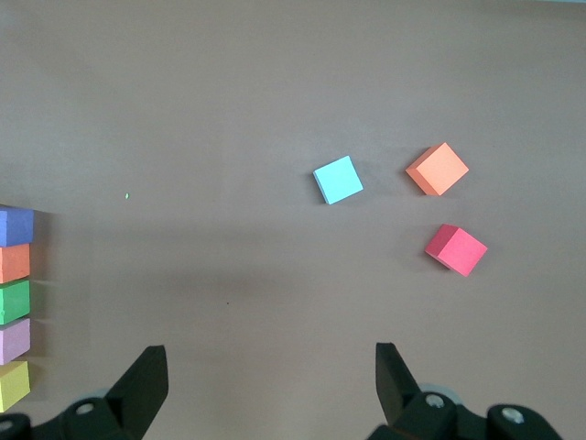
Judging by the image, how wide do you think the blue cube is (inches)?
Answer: 2.5
